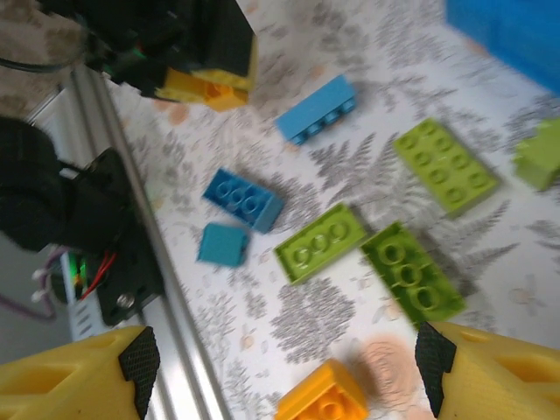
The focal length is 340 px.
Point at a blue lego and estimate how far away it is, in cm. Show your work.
Position in the image: (321, 108)
Edges: (284, 135), (352, 87)
Size in pixels = sqrt((352 - 284)^2 + (135 - 87)^2) = 83 px
Actual size: about 6.2 cm
Depth = focal length * actual size / size in pixels = 340 * 6.2 / 83 = 25.4 cm
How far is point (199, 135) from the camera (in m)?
0.352
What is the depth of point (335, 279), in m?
0.244
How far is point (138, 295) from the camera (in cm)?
30.5
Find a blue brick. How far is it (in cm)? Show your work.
Position in the image: (224, 244)
Edges: (201, 241), (245, 249)
Size in pixels = sqrt((245 - 201)^2 + (249 - 241)^2) = 45 px
Actual size: about 3.6 cm
Depth = focal length * actual size / size in pixels = 340 * 3.6 / 45 = 27.2 cm
